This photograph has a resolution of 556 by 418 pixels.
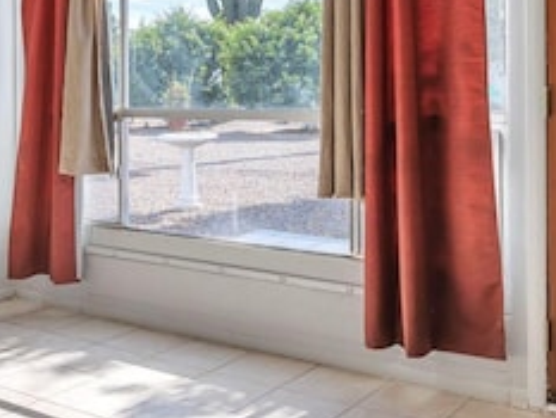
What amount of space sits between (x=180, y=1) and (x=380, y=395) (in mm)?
1942

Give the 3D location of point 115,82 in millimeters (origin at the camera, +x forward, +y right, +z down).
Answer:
(4029, -822, -637)

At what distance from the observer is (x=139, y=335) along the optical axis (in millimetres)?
3872

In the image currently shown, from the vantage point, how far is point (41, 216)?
163 inches

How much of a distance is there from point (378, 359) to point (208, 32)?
1.59m

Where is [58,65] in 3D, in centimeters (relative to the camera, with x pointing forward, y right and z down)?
(397, -110, -72)

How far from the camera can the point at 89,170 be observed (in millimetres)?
3915

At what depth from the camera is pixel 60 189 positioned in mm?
4023

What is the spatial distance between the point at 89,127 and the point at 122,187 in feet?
1.26

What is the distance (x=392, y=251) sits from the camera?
315 centimetres

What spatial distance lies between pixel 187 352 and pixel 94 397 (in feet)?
2.07

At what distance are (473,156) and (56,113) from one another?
210cm

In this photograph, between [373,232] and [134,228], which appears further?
[134,228]

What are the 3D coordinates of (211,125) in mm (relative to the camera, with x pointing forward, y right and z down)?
(3752, -313, -388)

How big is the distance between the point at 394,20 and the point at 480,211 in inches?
29.3

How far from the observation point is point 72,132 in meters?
3.89

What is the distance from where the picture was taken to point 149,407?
302 cm

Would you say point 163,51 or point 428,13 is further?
point 163,51

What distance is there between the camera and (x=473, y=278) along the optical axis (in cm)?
306

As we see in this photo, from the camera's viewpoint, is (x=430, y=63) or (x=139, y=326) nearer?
(x=430, y=63)

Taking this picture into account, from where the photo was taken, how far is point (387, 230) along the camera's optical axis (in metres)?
3.14
